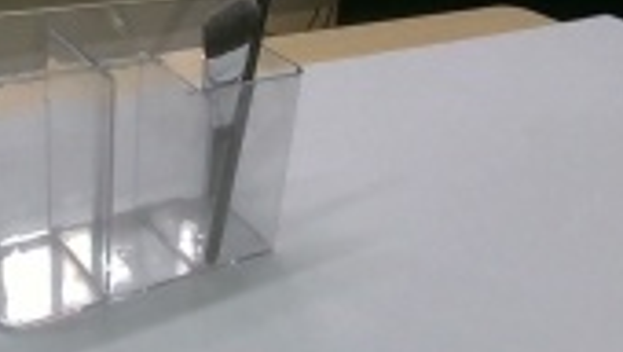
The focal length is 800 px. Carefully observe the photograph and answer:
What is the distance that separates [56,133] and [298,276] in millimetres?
129

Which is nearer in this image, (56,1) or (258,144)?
(258,144)

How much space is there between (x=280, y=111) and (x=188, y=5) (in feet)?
0.208

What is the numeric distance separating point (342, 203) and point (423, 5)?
131.5 cm

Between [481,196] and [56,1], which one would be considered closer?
[481,196]

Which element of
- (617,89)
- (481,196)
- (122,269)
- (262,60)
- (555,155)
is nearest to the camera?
(122,269)

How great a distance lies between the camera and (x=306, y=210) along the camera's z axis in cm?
38.8

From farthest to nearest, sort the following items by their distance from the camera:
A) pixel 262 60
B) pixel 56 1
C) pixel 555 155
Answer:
pixel 56 1, pixel 555 155, pixel 262 60

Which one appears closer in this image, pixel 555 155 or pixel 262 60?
pixel 262 60

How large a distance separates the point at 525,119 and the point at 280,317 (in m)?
0.270

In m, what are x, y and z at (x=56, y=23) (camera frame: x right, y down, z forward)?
(-0.098, -0.058, 0.296)

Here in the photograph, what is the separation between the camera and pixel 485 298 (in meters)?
0.347

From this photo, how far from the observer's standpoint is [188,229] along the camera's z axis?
1.025ft

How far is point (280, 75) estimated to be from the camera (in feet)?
1.052

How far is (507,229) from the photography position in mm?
400

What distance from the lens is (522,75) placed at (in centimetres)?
59.3

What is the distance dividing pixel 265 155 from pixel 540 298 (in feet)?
0.441

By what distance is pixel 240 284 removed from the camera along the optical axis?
0.330m

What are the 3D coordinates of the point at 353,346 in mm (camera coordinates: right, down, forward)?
(15, 65, 306)

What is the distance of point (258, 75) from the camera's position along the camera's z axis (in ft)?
1.079

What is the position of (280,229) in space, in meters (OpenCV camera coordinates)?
(-0.015, 0.025, 0.370)

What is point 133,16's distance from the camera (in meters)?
0.318

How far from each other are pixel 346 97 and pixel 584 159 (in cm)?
14.5
